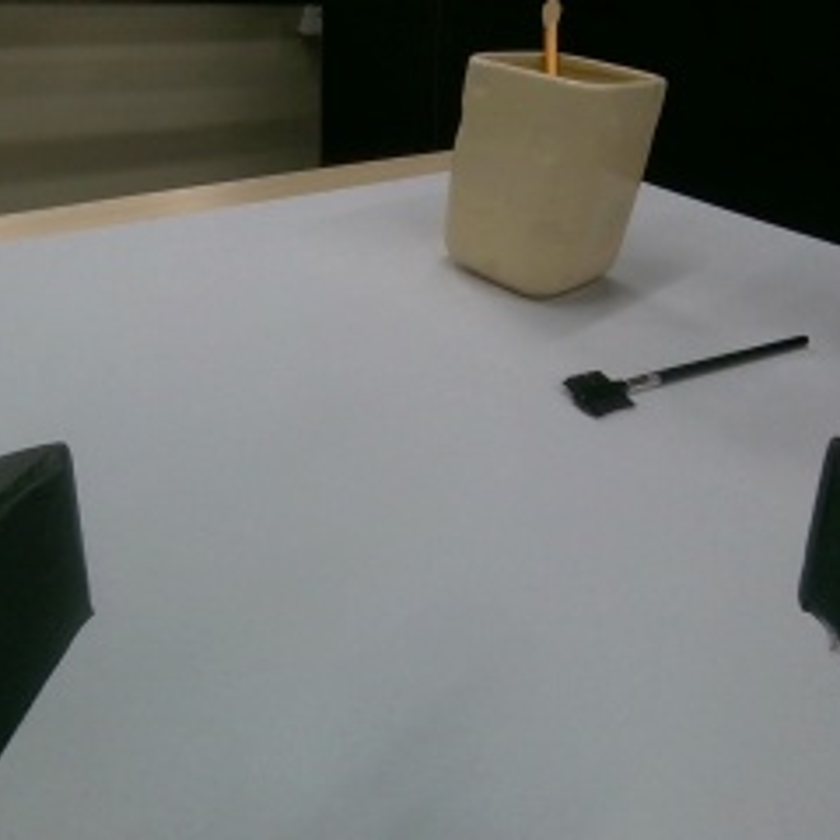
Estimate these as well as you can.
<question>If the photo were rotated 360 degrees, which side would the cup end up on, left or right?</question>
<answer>right</answer>
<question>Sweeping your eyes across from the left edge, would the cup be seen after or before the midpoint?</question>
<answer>after</answer>
